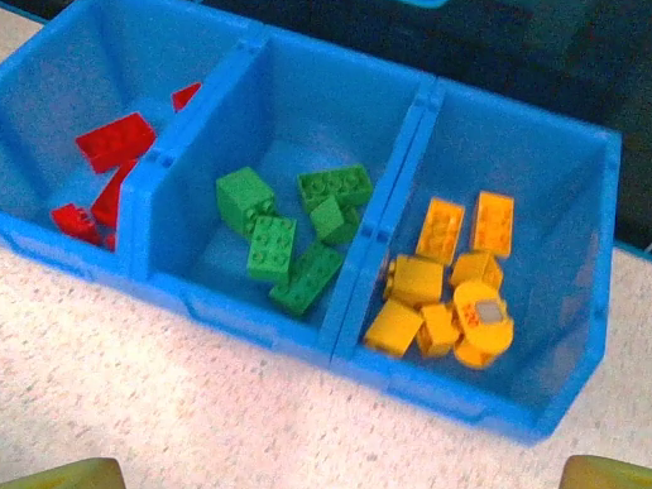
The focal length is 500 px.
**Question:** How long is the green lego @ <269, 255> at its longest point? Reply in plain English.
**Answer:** Based on the photo, the length of the green lego @ <269, 255> is estimated at 5.2 centimeters.

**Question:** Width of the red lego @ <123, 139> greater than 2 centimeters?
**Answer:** yes

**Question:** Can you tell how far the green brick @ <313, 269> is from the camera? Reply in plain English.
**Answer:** In camera coordinates, the green brick @ <313, 269> has a depth of 40.5 centimeters.

